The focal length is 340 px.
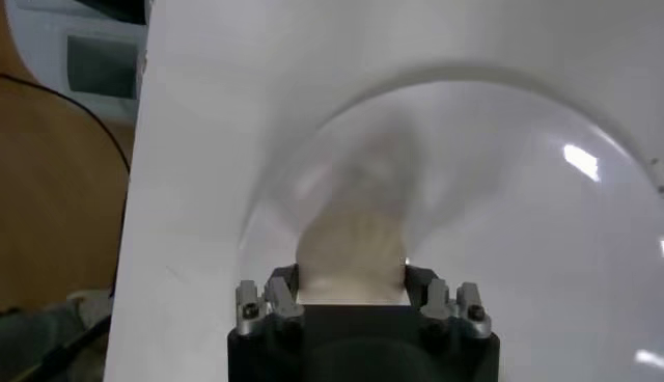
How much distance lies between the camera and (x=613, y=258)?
0.811ft

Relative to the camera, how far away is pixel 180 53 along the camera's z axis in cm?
26.5

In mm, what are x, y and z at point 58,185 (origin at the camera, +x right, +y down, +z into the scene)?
(-848, -22, 1029)

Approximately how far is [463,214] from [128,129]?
92.9 cm

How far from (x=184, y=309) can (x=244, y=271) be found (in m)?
0.072

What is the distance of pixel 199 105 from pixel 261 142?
0.058 m

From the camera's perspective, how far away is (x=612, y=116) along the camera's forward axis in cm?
24.9

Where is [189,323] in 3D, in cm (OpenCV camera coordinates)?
(-12.0, 10.7, 27.7)

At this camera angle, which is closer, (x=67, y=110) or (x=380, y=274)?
(x=380, y=274)

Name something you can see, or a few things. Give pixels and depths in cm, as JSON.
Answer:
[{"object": "plate", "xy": [518, 209], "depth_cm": 25.2}]

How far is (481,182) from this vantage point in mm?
252

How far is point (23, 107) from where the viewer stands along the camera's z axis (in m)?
1.015

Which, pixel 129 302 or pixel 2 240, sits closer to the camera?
pixel 129 302

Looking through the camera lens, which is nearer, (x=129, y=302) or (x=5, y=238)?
(x=129, y=302)

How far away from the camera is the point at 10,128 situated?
1.022 meters

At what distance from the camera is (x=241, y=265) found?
0.251 metres

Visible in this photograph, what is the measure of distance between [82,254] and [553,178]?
125.0cm

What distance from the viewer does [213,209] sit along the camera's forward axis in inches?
10.65
